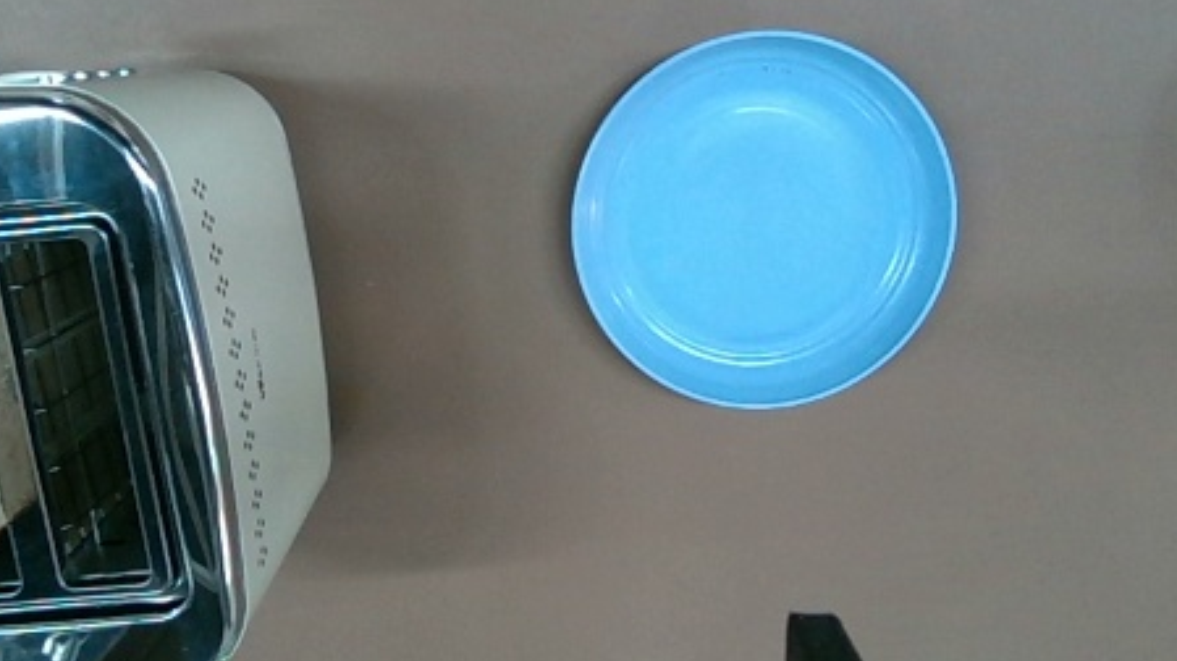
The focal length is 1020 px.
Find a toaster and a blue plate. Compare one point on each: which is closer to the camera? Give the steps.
Toaster: pixel (114, 213), depth ≈ 36.3 cm
Blue plate: pixel (766, 190), depth ≈ 53.7 cm
Comparison: 36.3 < 53.7
Closer to the camera: toaster
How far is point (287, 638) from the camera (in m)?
0.603
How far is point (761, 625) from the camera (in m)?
0.600
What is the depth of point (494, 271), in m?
0.555
